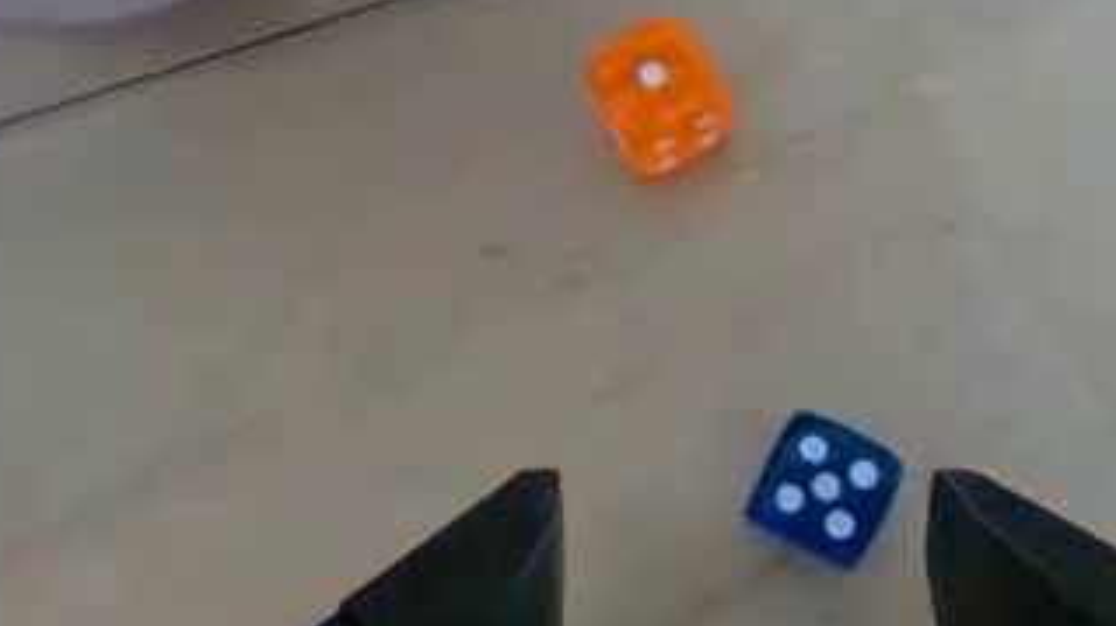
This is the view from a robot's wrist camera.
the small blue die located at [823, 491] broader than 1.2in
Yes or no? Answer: no
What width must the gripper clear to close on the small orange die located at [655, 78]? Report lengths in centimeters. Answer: 1.5cm
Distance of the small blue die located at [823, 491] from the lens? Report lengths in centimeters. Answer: 12.6cm
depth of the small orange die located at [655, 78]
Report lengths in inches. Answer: 5.4in
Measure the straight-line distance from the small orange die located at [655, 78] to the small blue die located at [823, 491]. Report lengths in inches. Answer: 2.1in
